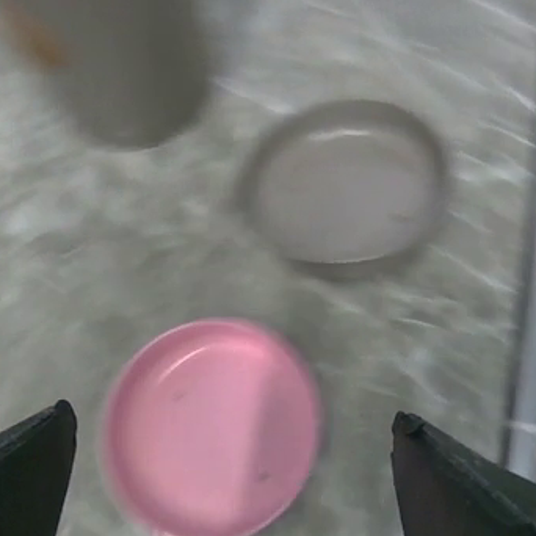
Give me the range from the camera to the pink container seen at column 212, row 425. Tell me briefly.

It's about 32.0 cm away.

If you measured straight from the pink container seen at column 212, row 425 to the grey lid seen at column 344, row 184 with a ruler, what would you get? Tell me briefly.

roughly 15.8 cm

From where this photo was taken, how far away is the grey lid seen at column 344, row 184? Tell me briefly.

Roughly 35.5 cm.

Does a 7 cm opening suffice to grasp the pink container seen at column 212, row 425 across its width? Write 1 for yes and 0 for no.

0

The grey lid seen at column 344, row 184 less wide than 8 cm? Write 1 for yes and 0 for no.

0

